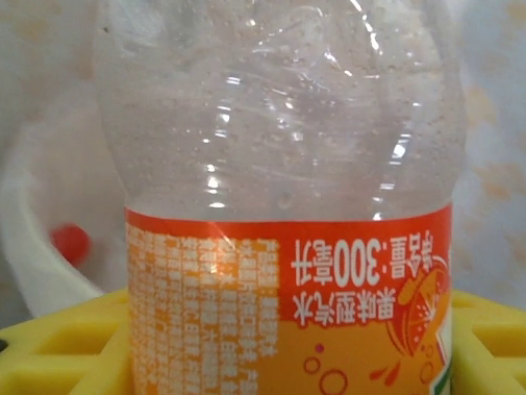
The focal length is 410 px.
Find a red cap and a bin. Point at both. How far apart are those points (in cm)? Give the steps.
Red cap: pixel (70, 242), depth ≈ 30.2 cm
Bin: pixel (25, 250), depth ≈ 21.9 cm
Difference across the image ≈ 2.5 cm
Depth difference = 30.2 - 21.9 = 8.3 cm
Straight-line distance = √(difference across the image² + depth difference²) = √(2.5² + 8.3²) = 8.7 cm
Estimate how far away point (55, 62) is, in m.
0.387
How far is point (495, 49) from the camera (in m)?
0.412
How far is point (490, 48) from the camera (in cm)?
41.3
